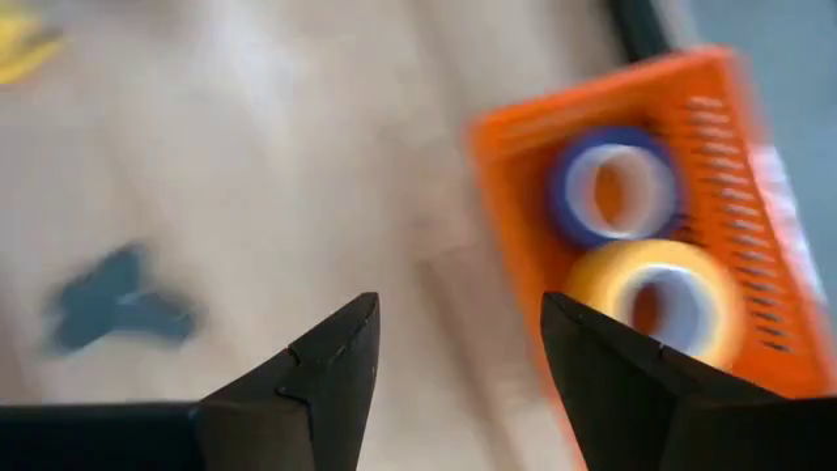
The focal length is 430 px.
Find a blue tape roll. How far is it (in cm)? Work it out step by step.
Pixel: (625, 148)
Edge pixels: (549, 194), (676, 176)
Size in pixels = sqrt((676 - 549)^2 + (194 - 176)^2) = 128 px
True size ≈ 6.0 cm
Depth = focal length * true size / size in pixels = 430 * 6.0 / 128 = 20.2 cm
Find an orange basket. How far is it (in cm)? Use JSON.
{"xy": [661, 96], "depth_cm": 19.9}
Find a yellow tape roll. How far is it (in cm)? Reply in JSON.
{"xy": [629, 266], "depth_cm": 17.5}
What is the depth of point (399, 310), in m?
0.209
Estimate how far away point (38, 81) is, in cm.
19.5
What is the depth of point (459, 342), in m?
0.211
